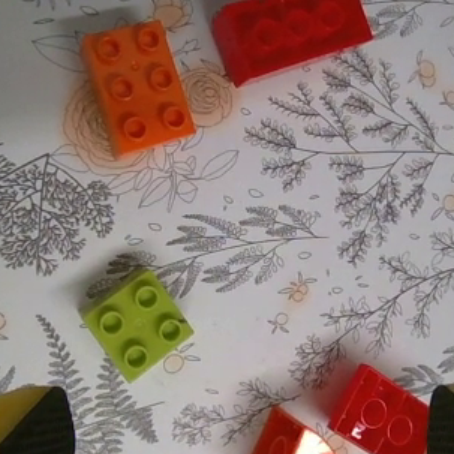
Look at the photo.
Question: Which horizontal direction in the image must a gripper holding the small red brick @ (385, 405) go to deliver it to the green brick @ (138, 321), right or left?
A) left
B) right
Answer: A

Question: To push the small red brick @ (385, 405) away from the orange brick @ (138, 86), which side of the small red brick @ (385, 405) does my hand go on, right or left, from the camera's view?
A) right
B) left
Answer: B

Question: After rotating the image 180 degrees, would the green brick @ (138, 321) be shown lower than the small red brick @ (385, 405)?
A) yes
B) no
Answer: A

